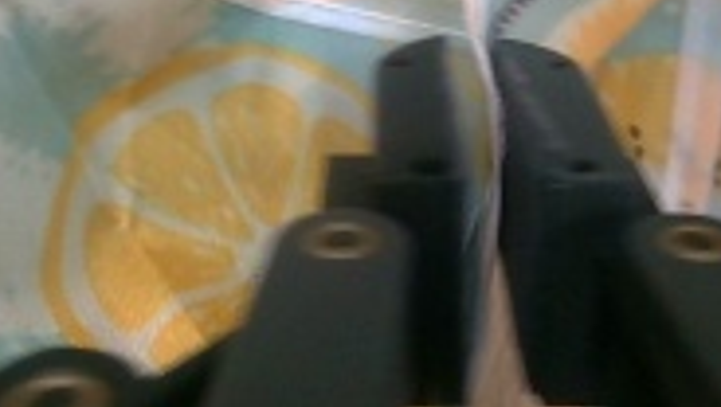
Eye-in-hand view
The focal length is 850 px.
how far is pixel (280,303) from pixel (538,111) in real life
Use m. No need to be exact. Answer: ~0.04 meters
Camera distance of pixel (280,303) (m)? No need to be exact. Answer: About 0.07 meters from the camera.
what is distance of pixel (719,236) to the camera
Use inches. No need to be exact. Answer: Pixel (719,236) sits about 3 inches away.
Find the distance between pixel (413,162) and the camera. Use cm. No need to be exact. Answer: 9 centimeters, roughly.
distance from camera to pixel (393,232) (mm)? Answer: Maybe 78 millimeters.
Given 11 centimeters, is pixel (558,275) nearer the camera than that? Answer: Yep.
